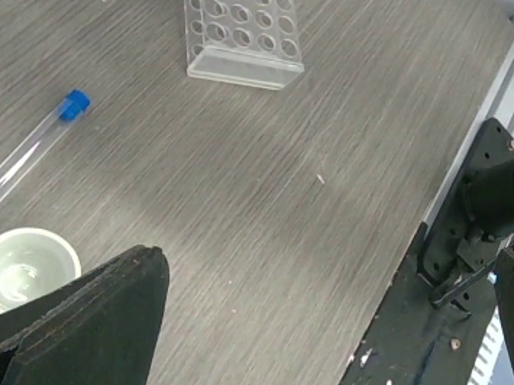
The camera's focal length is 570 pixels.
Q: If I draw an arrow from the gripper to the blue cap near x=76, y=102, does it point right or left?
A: left
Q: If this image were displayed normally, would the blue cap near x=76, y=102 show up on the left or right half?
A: left
